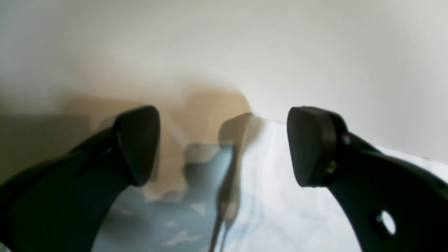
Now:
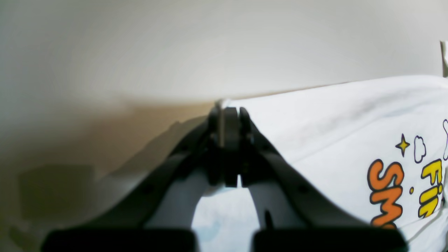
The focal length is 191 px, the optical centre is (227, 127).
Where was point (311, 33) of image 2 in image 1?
[392, 126]
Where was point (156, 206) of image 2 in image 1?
on the gripper
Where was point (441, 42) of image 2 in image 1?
out of view
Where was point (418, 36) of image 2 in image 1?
out of view
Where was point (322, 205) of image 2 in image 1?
on the gripper
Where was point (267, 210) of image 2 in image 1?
on the gripper
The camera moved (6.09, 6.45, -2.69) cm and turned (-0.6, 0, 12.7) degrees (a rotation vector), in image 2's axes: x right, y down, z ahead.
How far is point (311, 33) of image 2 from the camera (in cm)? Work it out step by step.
Same point in image 1: (392, 126)
Lens distortion: small
Corrected for the turn = (392, 126) rotated by (0.6, 0, -12.7) degrees = (388, 88)
Parallax in x = 388 − 311 = 77 px
Pixels from centre = 388 − 227 = 161 px
Depth = (focal length × move right − pixels from centre × move ahead) ÷ parallax = (191 × 6.09 − 161 × (-2.69)) ÷ 77 = (1163.19 − (-433.09)) ÷ 77 = 1596.28 ÷ 77 = 20.7 cm
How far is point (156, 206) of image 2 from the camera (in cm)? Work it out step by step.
Same point in image 1: it moves with the camera, so can't triangulate
Depth ≈ 5.8 cm
